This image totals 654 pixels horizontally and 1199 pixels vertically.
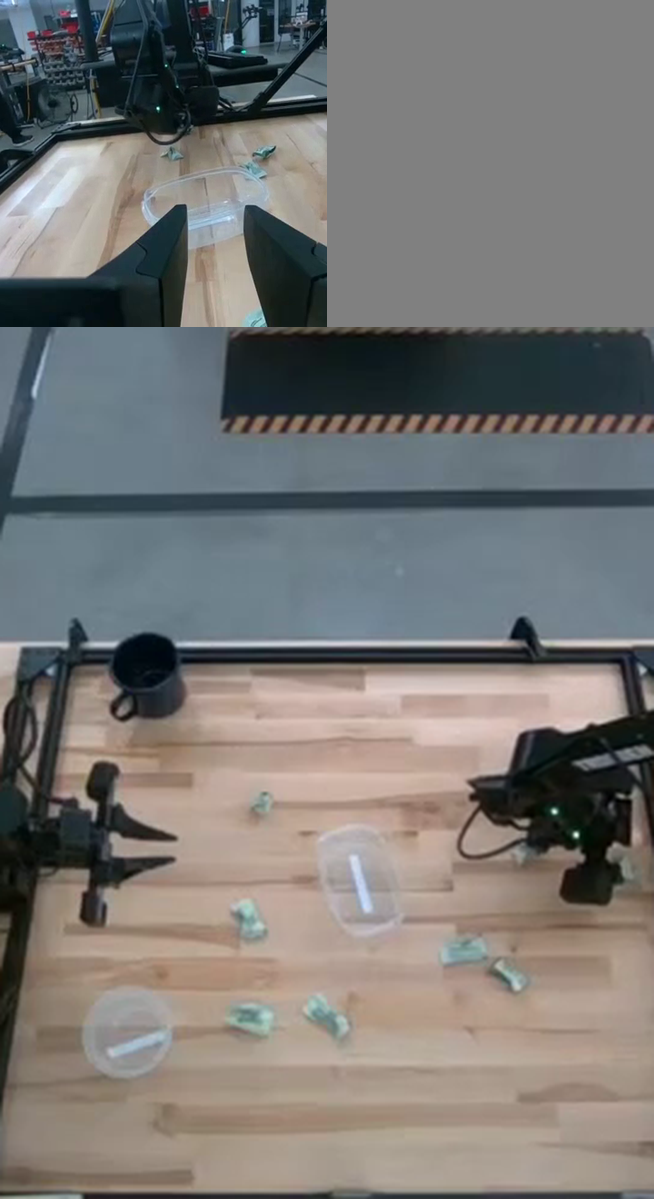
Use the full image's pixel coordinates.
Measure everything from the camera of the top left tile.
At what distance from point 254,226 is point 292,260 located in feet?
0.08

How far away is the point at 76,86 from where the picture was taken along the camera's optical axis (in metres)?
3.57

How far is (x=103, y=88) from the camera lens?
107.4cm

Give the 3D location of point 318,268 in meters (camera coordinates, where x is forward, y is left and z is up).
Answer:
(0.059, -0.033, -0.022)

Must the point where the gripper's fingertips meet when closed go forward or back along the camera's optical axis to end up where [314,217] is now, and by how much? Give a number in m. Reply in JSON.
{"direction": "forward", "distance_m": 0.240}

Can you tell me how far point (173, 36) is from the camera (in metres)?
0.63

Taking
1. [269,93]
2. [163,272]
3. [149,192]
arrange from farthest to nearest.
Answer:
[269,93]
[149,192]
[163,272]

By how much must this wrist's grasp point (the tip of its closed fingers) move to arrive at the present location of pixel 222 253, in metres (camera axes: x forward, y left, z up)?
(0.217, -0.046, -0.082)

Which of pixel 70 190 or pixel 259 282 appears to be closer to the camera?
pixel 259 282

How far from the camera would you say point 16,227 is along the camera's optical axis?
427mm

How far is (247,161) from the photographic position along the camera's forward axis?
50.7cm

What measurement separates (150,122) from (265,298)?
0.42 m

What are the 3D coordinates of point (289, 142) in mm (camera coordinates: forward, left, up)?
(556, -247, 42)

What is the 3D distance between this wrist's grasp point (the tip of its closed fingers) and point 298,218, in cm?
28.9

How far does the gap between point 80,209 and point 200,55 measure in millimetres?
414

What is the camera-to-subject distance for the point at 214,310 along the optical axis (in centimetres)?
26.6

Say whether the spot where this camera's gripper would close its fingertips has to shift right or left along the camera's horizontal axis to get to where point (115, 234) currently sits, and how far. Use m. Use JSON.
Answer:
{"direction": "left", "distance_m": 0.080}

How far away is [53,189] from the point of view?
517 millimetres

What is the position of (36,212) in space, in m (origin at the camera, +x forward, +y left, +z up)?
(0.453, 0.189, -0.074)

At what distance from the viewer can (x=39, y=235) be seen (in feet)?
1.32

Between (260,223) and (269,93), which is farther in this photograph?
(269,93)

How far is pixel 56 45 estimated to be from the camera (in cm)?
336.5

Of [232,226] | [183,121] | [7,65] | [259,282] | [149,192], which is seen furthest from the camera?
[7,65]

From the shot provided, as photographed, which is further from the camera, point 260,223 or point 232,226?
point 232,226

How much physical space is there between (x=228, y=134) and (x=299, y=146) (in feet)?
0.50

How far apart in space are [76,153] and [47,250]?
31.4 centimetres

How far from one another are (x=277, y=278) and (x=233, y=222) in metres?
0.30
